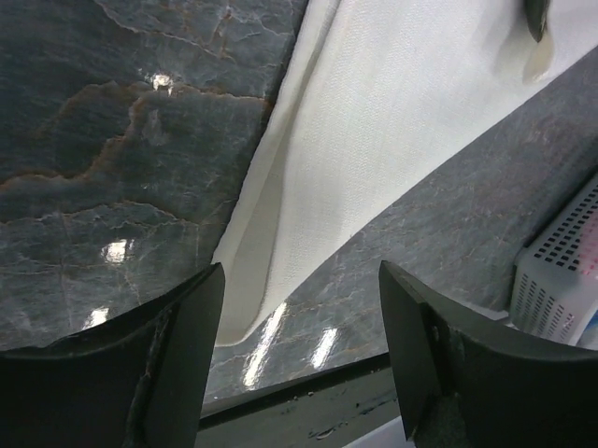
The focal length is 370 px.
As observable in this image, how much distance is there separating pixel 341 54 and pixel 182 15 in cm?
7.1

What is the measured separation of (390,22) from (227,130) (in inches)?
3.68

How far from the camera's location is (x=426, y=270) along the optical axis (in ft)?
1.09

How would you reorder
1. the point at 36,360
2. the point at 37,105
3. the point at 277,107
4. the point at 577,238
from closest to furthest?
1. the point at 36,360
2. the point at 37,105
3. the point at 277,107
4. the point at 577,238

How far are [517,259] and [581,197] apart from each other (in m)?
0.13

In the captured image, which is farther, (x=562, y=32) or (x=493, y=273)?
(x=493, y=273)

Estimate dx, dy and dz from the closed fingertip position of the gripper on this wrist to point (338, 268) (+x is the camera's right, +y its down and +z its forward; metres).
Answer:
(0.025, 0.010, 0.095)

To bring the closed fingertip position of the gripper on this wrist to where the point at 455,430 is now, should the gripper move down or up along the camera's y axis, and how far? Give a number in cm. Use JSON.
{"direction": "down", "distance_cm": 2.5}

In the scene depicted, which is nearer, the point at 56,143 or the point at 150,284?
the point at 56,143

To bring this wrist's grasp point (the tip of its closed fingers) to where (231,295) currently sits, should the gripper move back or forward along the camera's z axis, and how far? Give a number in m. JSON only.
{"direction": "forward", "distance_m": 0.043}

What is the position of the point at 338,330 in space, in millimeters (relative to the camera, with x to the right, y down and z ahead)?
(27, 83, 287)

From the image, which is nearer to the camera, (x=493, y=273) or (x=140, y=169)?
(x=140, y=169)

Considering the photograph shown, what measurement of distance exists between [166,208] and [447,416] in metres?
0.12

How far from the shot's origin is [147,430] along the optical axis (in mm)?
78

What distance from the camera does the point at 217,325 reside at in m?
0.14

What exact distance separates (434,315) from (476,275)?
384mm

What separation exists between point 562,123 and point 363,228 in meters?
0.28

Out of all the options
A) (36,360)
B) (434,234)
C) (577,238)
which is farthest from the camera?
(577,238)

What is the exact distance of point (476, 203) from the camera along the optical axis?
0.33m

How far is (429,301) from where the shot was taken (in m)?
0.10

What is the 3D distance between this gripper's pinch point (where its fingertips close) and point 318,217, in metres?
0.06

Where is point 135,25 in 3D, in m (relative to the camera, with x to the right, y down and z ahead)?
(-0.052, -0.062, 0.112)

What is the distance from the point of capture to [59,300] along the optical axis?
0.457 feet

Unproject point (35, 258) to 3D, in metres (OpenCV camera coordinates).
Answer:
(-0.094, 0.011, 0.127)

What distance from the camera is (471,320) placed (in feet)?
0.28

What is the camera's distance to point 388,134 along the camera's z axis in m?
0.20

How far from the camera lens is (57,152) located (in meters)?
0.12
